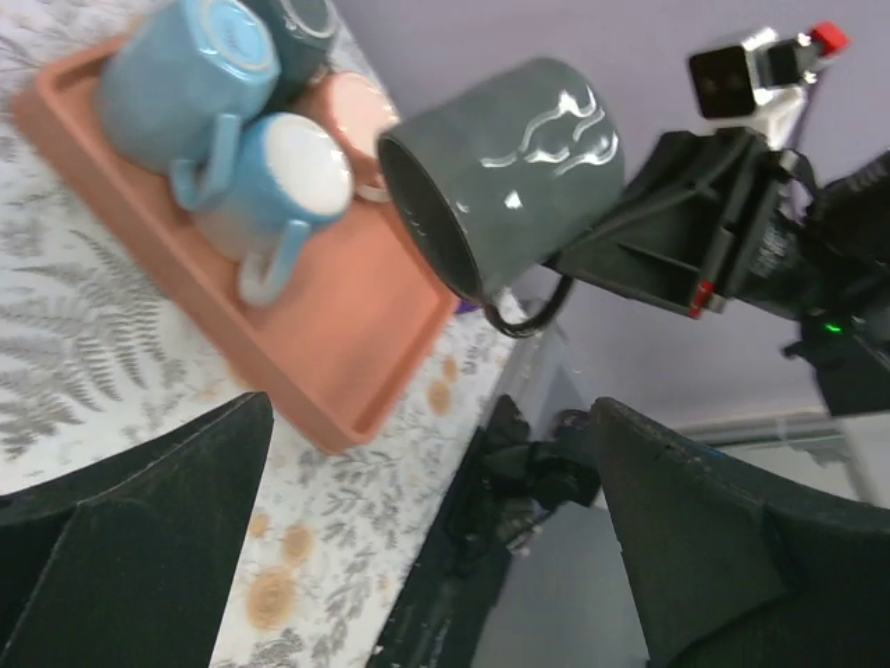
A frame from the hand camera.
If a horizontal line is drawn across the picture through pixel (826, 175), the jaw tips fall below it.
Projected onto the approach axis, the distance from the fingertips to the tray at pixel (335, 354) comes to 20.9 centimetres.
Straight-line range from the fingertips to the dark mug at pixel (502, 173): 11.7 centimetres.
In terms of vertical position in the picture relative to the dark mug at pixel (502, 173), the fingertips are further down.
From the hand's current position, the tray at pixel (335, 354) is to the left.
